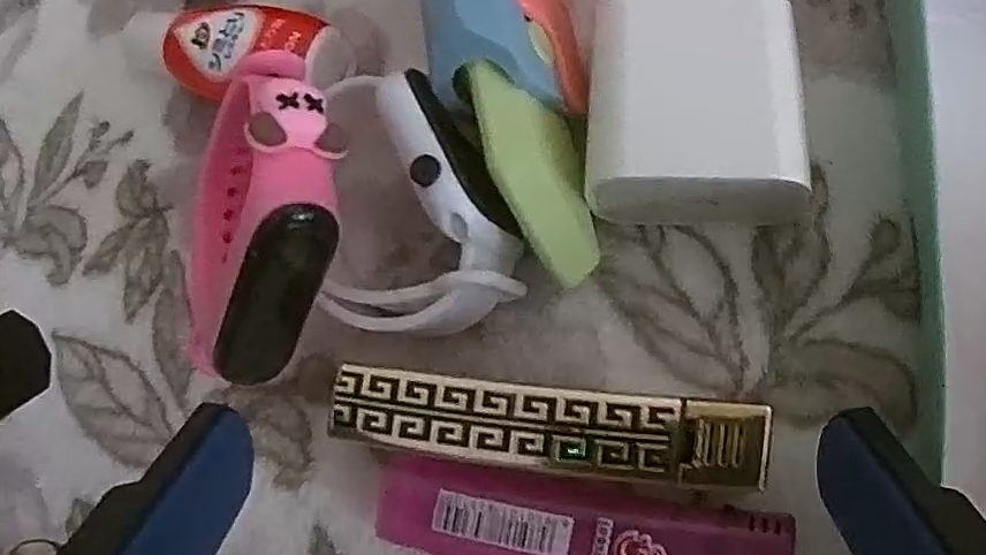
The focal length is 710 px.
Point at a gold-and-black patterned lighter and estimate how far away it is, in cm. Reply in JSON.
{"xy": [608, 435], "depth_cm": 11.6}
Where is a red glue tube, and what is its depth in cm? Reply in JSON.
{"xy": [205, 39], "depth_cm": 16.3}
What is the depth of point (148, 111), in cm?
18.4
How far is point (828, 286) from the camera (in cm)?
13.5
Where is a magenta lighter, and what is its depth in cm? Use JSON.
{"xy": [583, 533], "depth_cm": 11.9}
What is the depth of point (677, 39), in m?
0.131
